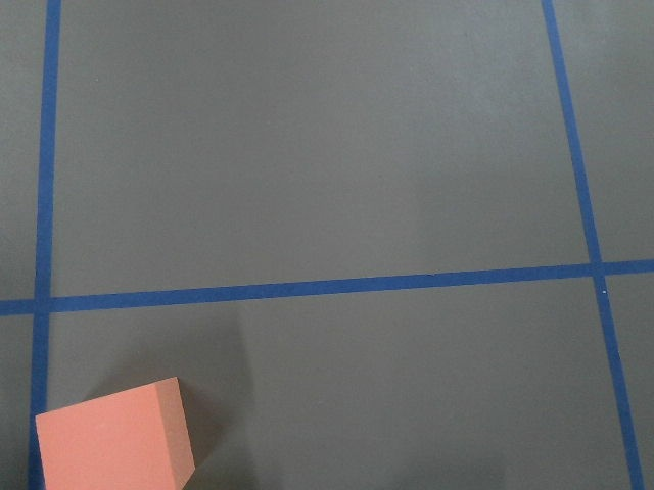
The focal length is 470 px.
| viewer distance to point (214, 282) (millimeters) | 332 |
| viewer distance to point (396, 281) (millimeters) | 348 |
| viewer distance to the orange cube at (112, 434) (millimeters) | 251 |
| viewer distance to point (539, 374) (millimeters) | 348 |
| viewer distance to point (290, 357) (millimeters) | 329 |
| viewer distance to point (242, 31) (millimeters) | 371 |
